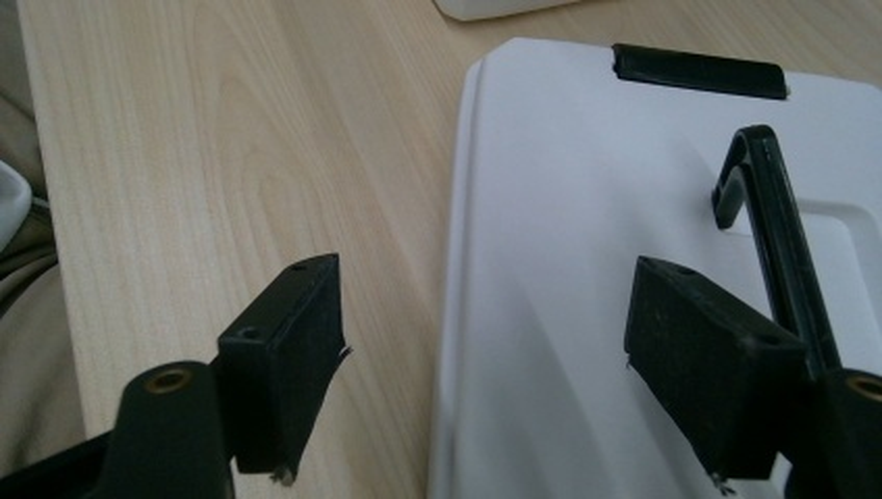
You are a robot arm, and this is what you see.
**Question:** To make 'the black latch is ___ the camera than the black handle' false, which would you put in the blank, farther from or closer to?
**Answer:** closer to

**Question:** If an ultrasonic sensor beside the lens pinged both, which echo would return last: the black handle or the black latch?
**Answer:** the black latch

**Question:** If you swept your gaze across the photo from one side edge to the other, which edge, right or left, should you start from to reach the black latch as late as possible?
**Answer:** left

